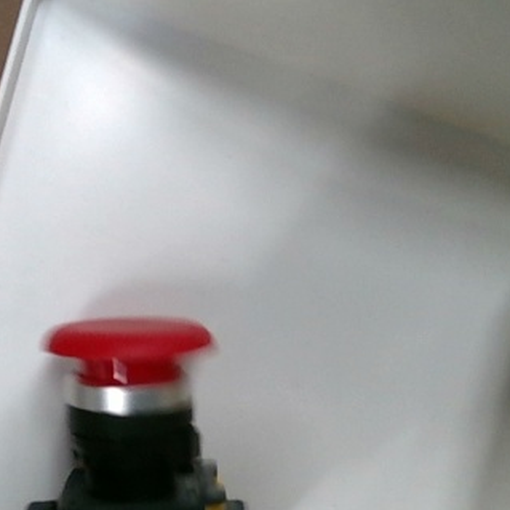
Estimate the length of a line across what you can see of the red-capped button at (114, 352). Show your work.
Real size ≈ 3.1 cm
Opposite edges: (51, 352), (191, 352)
Size in pixels = 191 - 51 = 140 px
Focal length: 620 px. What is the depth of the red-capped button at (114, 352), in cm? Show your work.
Depth = focal length · real size / size in pixels = 620 · 3.1 / 140 = 13.7 cm
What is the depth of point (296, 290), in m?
0.167
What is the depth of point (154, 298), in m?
0.160
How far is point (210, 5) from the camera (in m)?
0.142
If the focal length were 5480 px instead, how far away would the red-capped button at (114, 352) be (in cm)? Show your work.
Depth = focal length · real size / size in pixels = 5480 · 3.1 / 140 = 121.3 cm
